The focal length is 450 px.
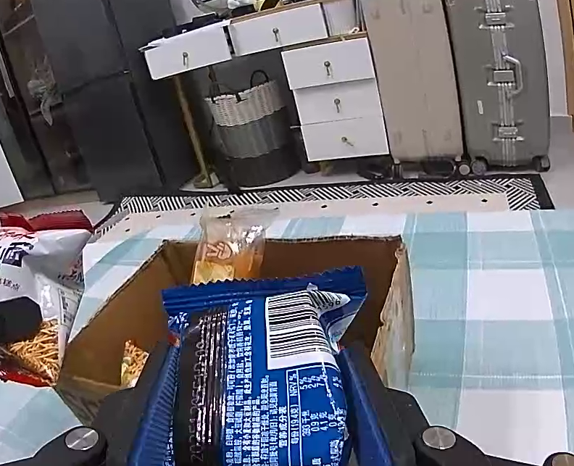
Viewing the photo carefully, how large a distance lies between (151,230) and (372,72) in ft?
4.314

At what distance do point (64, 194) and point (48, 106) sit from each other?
668mm

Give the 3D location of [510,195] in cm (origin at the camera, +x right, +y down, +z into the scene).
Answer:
(86.0, -14.8, 155.2)

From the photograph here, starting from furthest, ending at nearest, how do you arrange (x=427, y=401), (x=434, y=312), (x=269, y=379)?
(x=434, y=312) > (x=427, y=401) > (x=269, y=379)

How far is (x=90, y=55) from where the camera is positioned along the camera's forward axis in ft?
6.603

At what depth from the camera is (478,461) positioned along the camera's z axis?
0.068m

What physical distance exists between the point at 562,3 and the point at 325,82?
1.286 metres

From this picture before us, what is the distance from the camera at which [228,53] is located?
1.840 m

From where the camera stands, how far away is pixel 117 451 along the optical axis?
72 millimetres

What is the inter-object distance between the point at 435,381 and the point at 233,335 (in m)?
0.258

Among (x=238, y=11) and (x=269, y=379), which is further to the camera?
(x=238, y=11)

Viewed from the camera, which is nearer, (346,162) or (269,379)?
(269,379)

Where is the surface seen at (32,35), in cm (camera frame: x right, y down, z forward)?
(-152.4, -122.2, 219.4)

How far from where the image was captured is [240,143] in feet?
6.908

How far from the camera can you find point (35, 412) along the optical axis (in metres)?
0.375

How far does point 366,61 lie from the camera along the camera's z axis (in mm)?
1703

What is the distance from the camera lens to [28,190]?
9.600 feet

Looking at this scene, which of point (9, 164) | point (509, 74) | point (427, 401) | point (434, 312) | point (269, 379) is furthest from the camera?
point (9, 164)

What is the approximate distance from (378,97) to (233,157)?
0.784 meters

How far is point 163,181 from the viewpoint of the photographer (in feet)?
7.446

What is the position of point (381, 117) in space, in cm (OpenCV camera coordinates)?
(40.5, -48.8, 181.9)

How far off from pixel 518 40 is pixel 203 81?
1529 mm

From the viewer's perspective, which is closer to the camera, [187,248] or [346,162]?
[187,248]
